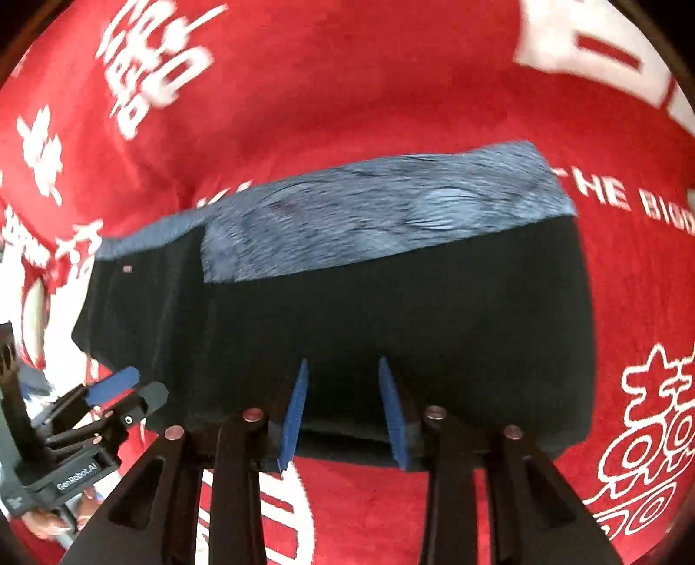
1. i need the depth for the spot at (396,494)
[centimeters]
12.5 centimeters
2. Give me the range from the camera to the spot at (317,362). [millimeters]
145 millimeters
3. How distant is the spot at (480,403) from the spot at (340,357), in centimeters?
7.7 centimeters
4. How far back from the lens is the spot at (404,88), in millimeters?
142 millimeters
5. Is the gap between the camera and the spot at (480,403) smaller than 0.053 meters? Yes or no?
no
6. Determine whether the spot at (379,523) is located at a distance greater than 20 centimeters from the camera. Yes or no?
no
